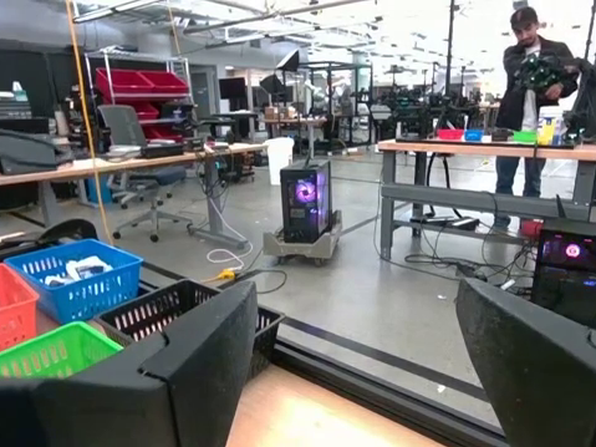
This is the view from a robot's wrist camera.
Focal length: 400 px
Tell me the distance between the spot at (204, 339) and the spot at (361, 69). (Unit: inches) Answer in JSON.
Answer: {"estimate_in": 200.2}
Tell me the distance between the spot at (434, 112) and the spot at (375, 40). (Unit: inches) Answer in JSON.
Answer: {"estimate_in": 101.2}
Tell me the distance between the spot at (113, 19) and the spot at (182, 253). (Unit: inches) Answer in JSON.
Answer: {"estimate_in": 118.5}
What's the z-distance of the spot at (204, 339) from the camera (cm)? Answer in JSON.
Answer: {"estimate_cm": 7.2}
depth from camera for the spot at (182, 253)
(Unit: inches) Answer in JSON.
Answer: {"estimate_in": 112.6}
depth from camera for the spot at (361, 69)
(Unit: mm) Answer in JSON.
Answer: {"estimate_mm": 4744}
